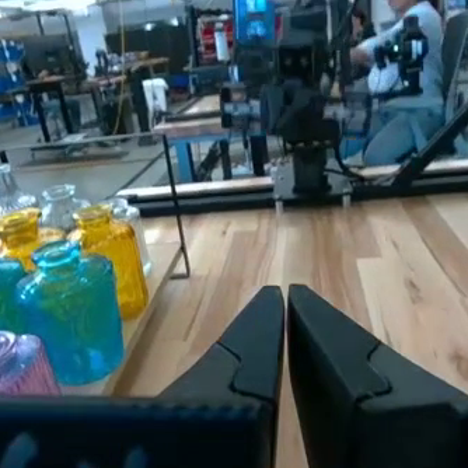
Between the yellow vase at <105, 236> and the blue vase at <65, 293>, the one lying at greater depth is the yellow vase.
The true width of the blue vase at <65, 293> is 6.2 centimetres.
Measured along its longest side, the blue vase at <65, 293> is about 10.4 centimetres.
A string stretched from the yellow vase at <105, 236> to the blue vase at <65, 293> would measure 9.5 centimetres.
